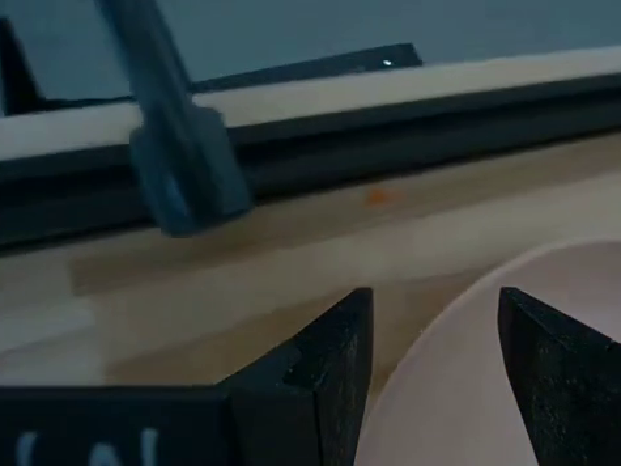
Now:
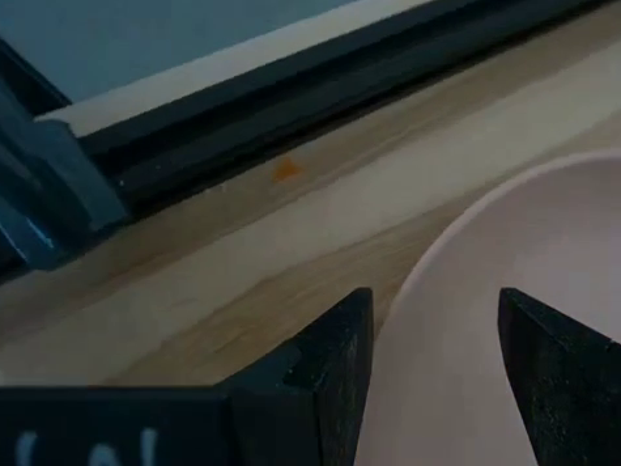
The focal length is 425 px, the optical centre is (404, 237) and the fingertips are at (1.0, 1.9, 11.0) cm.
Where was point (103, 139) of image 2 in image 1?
[245, 134]
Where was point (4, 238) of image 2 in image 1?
[145, 198]
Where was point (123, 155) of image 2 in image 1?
[256, 152]
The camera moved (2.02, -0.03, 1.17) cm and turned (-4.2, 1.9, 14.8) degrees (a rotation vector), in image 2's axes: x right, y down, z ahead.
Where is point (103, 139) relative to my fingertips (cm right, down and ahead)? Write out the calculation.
Match in image 1: (245, 134)
Lens distortion: small
Without the rotation = (245, 134) rotated by (4.2, -1.9, -14.8) degrees = (200, 147)
Disparity in x = 200 - 103 = 97 px
Pixels from centre = 200 - 404 = -204 px
Depth = (focal length * move right - pixels from centre * move ahead) / disparity = (425 * 2.02 - (-204) * 1.17) / 97 = (858.5 - (-238.68)) / 97 = 1097.18 / 97 = 11.3 cm
Right of the camera = (x - centre x) * depth / focal length = (103 - 404) * 11.3 / 425 = -8.0 cm
Down from the camera = (y - centre y) * depth / focal length = (139 - 237) * 11.3 / 425 = -2.6 cm
Offset = (right, down, depth) - fingertips = (-8.0, -2.6, 11.3) - (1.0, 1.9, 11.0) = (-9.0, -4.5, 0.3) cm
Between the fingers? no
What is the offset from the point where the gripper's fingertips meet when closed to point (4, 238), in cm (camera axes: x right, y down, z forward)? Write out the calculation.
Match in image 1: (145, 198)
Lens distortion: small
Without the rotation = (145, 198) rotated by (4.2, -1.9, -14.8) degrees = (119, 237)
Disparity in x = 119 - 4 = 115 px
Pixels from centre = 119 - 404 = -285 px
Depth = (focal length * move right - pixels from centre * move ahead) / disparity = (425 * 2.02 - (-285) * 1.17) / 115 = (858.5 - (-333.45)) / 115 = 1191.95 / 115 = 10.4 cm
Right of the camera = (x - centre x) * depth / focal length = (4 - 404) * 10.4 / 425 = -9.8 cm
Down from the camera = (y - centre y) * depth / focal length = (238 - 237) * 10.4 / 425 = 0.0 cm
Offset = (right, down, depth) - fingertips = (-9.8, 0.0, 10.4) - (1.0, 1.9, 11.0) = (-10.8, -1.9, -0.6) cm
Between the fingers? no
